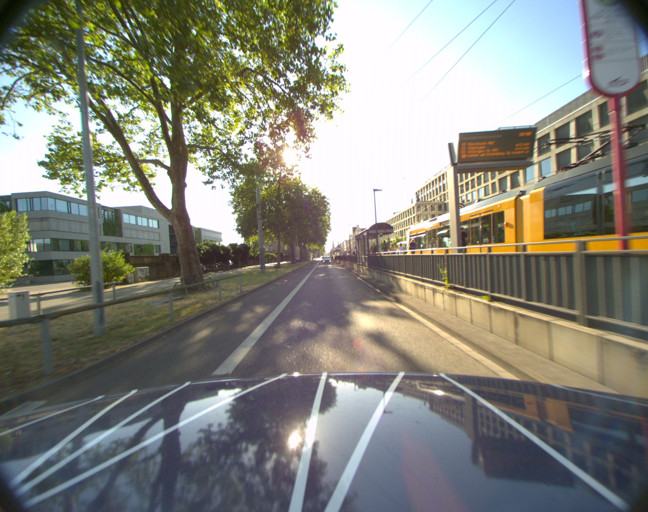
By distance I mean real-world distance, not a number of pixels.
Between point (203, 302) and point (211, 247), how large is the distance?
24.5m

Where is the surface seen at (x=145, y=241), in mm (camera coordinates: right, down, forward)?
(-50070, -4638, 63314)

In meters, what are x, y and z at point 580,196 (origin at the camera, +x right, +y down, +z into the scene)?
(7.33, -1.78, 6.53)

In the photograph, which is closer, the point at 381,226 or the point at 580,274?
the point at 580,274

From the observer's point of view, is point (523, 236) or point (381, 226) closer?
point (523, 236)

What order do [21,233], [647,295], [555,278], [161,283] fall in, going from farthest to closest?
[21,233]
[161,283]
[555,278]
[647,295]

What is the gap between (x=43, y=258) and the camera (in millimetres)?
41628

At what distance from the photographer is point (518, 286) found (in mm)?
3326

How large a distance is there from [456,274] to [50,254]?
212ft

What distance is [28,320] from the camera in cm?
634

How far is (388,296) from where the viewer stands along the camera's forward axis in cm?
840

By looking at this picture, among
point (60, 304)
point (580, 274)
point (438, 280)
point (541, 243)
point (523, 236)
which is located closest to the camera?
point (580, 274)

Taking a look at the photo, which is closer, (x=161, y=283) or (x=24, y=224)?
(x=161, y=283)

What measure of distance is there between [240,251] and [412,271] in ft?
124

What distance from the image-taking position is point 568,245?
691 cm

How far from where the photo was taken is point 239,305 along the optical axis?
322 inches

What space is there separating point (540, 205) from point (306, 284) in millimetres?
10748

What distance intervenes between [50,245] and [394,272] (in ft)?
203

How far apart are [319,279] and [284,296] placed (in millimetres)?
6507

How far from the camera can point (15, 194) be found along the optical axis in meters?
41.4

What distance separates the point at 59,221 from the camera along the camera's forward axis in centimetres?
4291

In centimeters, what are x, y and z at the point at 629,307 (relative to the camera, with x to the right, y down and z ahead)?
(279, 45, 209)

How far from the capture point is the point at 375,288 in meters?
10.5
